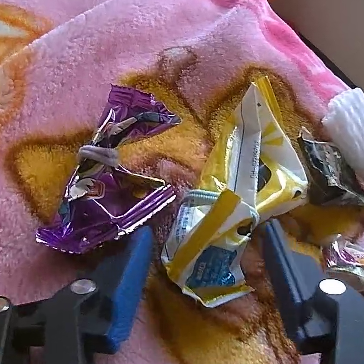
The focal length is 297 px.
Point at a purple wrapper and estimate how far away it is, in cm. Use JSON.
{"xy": [106, 191], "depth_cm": 10.8}
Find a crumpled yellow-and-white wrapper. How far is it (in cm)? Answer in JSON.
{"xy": [242, 182], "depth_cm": 12.4}
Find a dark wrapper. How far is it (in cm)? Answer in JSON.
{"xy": [328, 171], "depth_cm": 16.8}
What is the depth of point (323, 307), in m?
0.069
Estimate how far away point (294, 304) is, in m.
0.071
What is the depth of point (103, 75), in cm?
15.7
